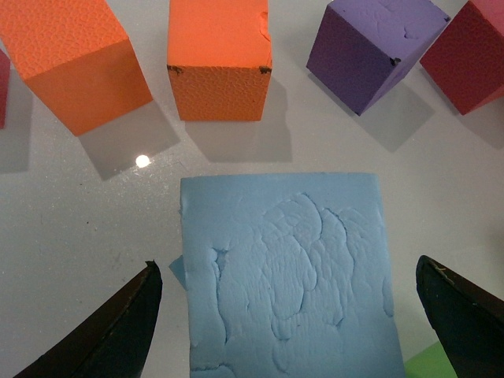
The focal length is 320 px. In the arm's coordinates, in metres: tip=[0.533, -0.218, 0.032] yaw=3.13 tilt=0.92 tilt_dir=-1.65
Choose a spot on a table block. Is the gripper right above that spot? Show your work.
Table block: at (219, 43)
Spot straight below the gripper: (279, 259)
Offset right in the image ≈ -0.026 m
Offset up in the image ≈ 0.128 m
Image right, in the arm's axes = (cos(yaw), sin(yaw)) = (cos(3.13), sin(3.13)) = (-1.000, 0.012)
Image up, in the arm's axes = (-sin(yaw), cos(yaw)) = (-0.012, -1.000)
Move = offset right × image right + offset up × image up = -0.026 × (-1.000, 0.012) + 0.128 × (-0.012, -1.000) = (0.024, -0.128) m
New position = tip + move = (0.533, -0.218) + (0.024, -0.128) = (0.557, -0.346) m
Distance to move = √(0.024² + (-0.128)²) = 0.130 m
Lined up (within 0.02 m)? 0.130 ≥ 0.02, so no
